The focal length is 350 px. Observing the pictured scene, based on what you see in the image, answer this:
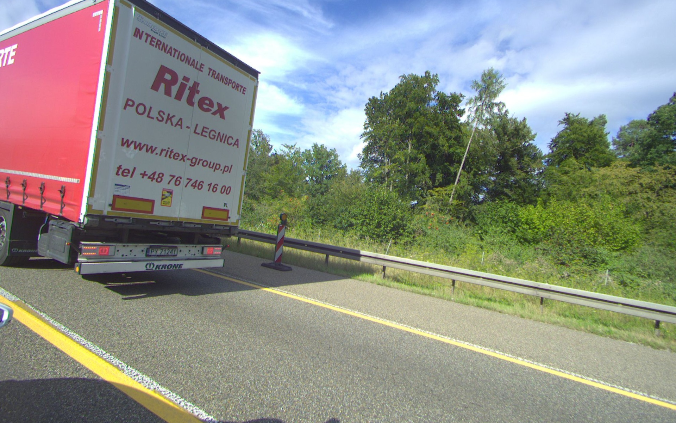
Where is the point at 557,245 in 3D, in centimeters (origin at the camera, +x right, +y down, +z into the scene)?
(975, 107, 1555)

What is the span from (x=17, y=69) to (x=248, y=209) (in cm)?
426

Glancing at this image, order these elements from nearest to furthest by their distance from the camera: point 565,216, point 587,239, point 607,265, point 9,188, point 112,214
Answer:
point 112,214
point 9,188
point 607,265
point 587,239
point 565,216

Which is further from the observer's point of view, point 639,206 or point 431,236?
point 639,206

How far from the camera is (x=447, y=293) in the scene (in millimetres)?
8942

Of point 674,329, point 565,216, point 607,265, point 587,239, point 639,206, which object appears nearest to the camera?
point 674,329

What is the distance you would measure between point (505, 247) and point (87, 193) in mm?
15807

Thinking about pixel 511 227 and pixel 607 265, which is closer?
pixel 607 265

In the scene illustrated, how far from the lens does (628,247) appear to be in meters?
17.0

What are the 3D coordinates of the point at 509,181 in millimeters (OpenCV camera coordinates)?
(28271, -6291, 57871)

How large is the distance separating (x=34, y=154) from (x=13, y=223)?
123 centimetres

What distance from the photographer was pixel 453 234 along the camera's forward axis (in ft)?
71.9

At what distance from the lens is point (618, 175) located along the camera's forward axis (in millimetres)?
25060

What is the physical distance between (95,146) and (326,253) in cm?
719

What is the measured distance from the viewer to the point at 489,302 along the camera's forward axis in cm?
856

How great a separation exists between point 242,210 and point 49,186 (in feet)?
8.73

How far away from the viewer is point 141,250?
4950mm

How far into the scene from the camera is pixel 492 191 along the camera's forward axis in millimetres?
60053

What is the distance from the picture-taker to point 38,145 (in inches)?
199

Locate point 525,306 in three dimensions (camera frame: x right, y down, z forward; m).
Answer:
(4.89, 2.15, 9.12)

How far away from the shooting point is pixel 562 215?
17633 mm

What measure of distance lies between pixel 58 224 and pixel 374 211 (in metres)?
14.7

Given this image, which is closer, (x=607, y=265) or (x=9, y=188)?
(x=9, y=188)
